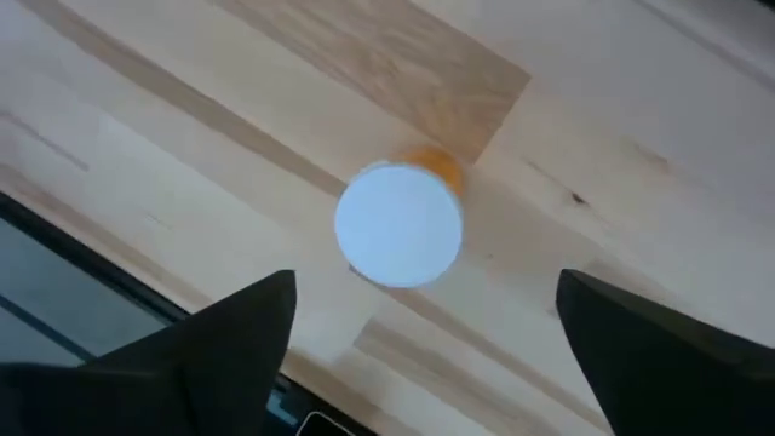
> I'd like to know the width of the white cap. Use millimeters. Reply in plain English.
The estimated width of the white cap is 46 millimetres.
